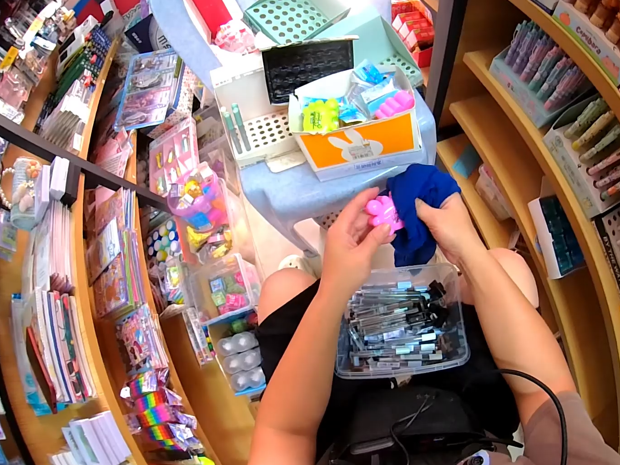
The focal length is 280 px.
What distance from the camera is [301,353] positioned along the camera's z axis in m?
0.308

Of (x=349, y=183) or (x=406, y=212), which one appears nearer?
(x=406, y=212)

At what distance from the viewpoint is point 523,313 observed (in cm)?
23.6

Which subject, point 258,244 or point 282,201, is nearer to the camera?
point 282,201

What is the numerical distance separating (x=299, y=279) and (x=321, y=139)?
19.8cm

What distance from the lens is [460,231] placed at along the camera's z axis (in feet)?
0.932

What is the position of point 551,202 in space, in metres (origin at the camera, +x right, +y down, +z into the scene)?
(0.491, -0.070, 0.416)

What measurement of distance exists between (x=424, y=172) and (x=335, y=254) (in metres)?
0.147

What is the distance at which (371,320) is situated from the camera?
1.380 ft

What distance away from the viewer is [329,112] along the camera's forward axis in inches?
14.48

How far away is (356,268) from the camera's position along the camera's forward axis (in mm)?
313

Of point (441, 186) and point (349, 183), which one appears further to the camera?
point (349, 183)

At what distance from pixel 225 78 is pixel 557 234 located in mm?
713

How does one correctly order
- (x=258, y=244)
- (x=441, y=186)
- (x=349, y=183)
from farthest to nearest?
(x=258, y=244) > (x=349, y=183) > (x=441, y=186)

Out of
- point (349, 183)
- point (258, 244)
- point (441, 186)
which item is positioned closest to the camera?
point (441, 186)

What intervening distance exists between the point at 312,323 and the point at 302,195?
0.225 meters

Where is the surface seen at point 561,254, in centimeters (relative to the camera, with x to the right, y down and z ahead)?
(50.5, 4.0, 39.6)

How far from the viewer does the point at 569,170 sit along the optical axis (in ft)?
0.946

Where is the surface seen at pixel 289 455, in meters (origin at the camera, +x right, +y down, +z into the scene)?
(-0.036, 0.249, 0.242)

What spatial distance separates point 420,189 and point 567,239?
42.4cm

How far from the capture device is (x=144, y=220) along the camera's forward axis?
39.05 inches

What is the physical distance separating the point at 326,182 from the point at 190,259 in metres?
0.632

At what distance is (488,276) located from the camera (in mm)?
266
